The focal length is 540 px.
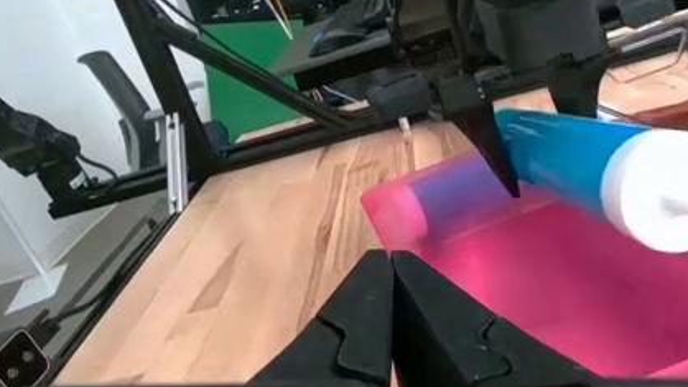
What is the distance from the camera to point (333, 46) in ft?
3.628

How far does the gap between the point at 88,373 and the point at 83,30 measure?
131.02 inches

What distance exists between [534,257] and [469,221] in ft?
0.214

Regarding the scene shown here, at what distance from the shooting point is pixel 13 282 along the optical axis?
9.551 ft

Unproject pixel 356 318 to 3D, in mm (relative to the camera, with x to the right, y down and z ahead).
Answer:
(2, 17, 74)

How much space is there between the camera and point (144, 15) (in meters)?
0.709

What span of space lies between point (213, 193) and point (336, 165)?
0.179 metres

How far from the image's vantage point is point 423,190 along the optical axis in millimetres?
435

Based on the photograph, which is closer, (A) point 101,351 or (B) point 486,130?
(B) point 486,130

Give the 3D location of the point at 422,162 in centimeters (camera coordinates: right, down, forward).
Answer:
(9.0, -3.6, 60.8)

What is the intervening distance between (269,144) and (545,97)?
393 millimetres

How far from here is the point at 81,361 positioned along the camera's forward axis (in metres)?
0.452

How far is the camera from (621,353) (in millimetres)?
290

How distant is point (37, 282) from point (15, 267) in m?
0.137

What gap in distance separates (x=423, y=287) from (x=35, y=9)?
11.473ft

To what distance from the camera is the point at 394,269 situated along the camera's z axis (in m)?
0.094

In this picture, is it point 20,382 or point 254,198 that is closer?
point 20,382

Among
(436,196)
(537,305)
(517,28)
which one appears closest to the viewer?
(517,28)

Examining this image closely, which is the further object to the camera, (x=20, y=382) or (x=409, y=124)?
(x=409, y=124)

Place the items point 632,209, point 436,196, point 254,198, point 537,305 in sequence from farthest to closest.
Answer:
1. point 254,198
2. point 436,196
3. point 537,305
4. point 632,209

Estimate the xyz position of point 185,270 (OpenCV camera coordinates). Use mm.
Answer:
(-161, 78, 545)

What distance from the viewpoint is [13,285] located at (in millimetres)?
2932

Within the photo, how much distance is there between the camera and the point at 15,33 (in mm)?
2802
